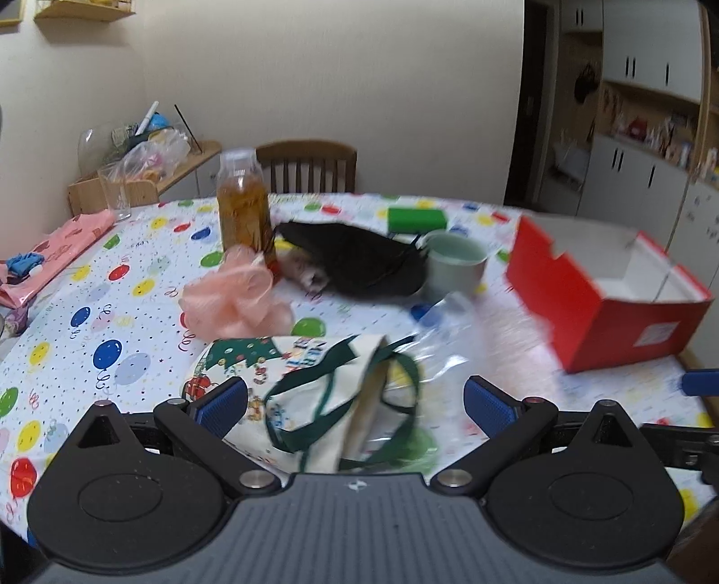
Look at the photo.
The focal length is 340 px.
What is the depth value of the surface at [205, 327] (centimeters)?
29

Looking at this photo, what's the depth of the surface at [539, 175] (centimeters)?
264

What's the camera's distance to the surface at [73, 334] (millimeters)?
335

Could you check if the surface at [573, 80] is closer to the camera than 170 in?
yes

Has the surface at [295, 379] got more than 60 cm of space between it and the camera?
no

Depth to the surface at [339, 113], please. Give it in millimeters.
1156

